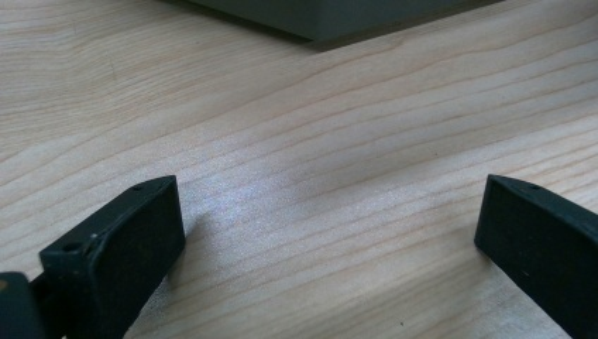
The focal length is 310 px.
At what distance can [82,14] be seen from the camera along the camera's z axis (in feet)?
0.609

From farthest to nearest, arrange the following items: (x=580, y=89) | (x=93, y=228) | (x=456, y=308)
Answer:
(x=580, y=89) → (x=456, y=308) → (x=93, y=228)

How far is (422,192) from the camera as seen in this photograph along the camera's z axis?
0.430ft

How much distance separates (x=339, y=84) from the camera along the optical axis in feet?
0.519

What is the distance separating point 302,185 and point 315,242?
25mm

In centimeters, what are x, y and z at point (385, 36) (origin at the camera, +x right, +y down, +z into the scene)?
(4.9, -7.6, 17.4)

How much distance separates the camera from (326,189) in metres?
0.133

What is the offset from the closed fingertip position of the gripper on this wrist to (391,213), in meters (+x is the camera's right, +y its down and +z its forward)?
(0.029, 0.011, 0.014)

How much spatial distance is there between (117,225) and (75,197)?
8.6 cm

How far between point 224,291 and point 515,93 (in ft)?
0.544

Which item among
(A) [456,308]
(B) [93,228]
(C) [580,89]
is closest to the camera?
(B) [93,228]

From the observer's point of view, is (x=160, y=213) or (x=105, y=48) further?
(x=105, y=48)

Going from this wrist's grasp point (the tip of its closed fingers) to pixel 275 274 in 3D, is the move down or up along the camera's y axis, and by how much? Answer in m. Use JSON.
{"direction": "down", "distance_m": 0.033}

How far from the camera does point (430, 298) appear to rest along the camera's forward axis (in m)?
0.114

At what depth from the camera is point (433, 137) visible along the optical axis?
0.142 meters

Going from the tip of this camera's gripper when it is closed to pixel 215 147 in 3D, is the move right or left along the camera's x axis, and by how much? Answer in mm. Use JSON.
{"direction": "left", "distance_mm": 48}

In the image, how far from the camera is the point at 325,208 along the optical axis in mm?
129

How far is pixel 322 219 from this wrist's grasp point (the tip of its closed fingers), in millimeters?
19

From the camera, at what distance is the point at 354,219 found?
127mm

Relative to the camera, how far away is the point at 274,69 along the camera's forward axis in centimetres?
16.4

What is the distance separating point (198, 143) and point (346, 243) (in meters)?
0.080

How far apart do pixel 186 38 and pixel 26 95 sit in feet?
0.286

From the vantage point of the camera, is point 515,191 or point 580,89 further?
point 580,89

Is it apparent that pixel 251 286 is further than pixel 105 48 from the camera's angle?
No

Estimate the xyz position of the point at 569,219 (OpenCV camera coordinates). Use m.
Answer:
(0.061, 0.011, 0.068)

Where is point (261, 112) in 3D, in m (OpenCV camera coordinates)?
(-0.018, -0.028, 0.149)

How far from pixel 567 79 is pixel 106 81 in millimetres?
241
